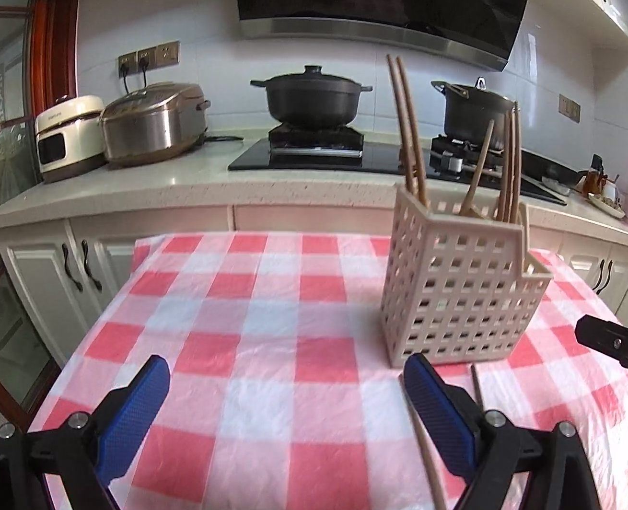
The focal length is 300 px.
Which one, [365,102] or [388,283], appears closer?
[388,283]

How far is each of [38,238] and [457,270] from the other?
0.819 meters

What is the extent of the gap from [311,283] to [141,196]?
13.04 inches

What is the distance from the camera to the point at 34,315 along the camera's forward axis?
0.602 meters

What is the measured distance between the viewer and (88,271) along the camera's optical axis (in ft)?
1.734

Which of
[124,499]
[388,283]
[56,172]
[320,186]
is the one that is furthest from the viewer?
[56,172]

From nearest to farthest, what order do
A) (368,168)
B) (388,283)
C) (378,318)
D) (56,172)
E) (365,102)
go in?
(388,283), (378,318), (368,168), (56,172), (365,102)

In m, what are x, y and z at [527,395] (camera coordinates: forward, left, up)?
(0.212, -0.216, -0.131)

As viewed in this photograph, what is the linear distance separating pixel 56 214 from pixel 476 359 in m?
0.749

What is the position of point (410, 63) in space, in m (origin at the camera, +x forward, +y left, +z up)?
(0.848, -0.354, 0.676)

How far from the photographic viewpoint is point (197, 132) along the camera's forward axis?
2.435 feet

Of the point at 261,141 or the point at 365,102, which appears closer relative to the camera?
the point at 261,141

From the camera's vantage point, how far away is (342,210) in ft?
1.575

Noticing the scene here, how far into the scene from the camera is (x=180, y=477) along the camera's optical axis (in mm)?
147

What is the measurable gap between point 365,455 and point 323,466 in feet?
0.105

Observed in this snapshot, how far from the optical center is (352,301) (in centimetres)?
34.1

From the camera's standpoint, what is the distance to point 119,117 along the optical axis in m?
0.542

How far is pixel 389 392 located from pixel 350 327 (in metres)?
0.088

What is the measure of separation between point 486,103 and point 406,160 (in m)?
0.606

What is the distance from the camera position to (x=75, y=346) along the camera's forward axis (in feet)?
2.161

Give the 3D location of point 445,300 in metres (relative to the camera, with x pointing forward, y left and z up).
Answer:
(0.215, -0.104, -0.034)

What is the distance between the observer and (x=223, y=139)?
35.74 inches

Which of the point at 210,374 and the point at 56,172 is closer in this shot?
the point at 210,374
